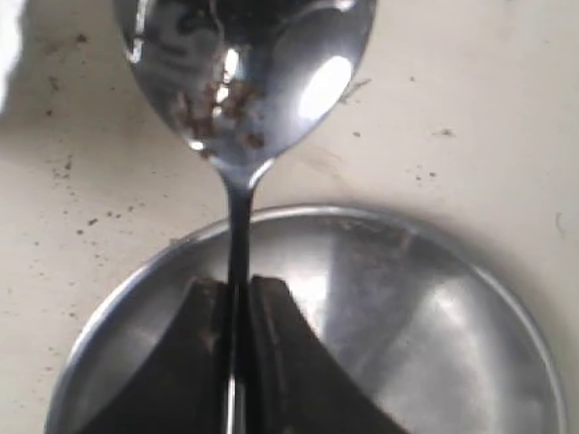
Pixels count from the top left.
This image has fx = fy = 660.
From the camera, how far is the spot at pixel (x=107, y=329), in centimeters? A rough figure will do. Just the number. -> 25
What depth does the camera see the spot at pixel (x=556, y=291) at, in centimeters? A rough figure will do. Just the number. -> 28
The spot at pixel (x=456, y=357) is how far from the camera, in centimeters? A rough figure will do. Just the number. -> 27
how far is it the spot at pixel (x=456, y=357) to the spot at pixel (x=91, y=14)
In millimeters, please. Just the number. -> 194
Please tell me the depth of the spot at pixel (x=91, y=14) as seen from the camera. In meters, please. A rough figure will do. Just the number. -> 0.24
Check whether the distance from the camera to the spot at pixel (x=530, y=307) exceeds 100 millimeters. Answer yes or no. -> Yes
